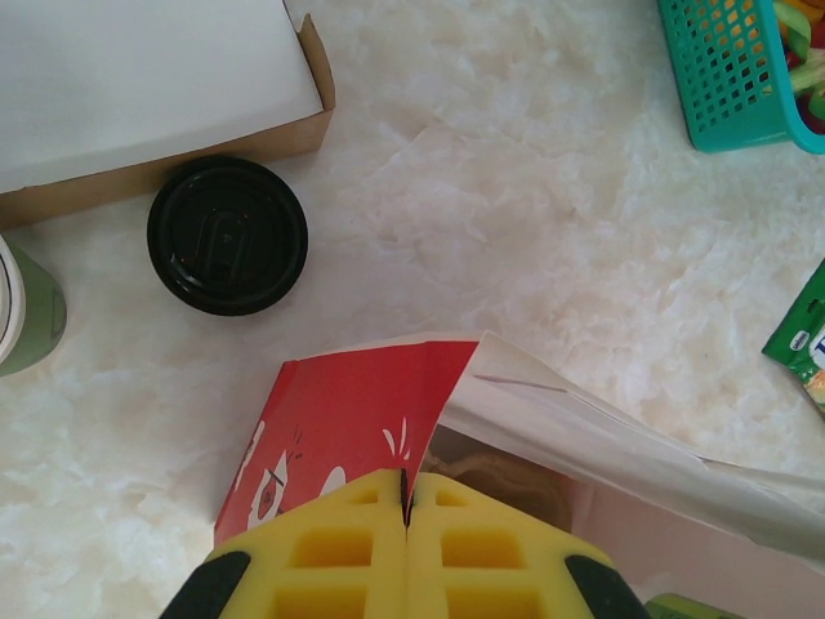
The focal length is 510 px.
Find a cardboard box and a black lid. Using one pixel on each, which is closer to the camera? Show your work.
Cardboard box: at (30, 205), depth ≈ 26.5 cm
Black lid: at (227, 239), depth ≈ 30.2 cm
Depths: 26.5 < 30.2
Answer: cardboard box
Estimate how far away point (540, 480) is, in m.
0.318
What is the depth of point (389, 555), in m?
0.064
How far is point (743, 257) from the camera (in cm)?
46.1
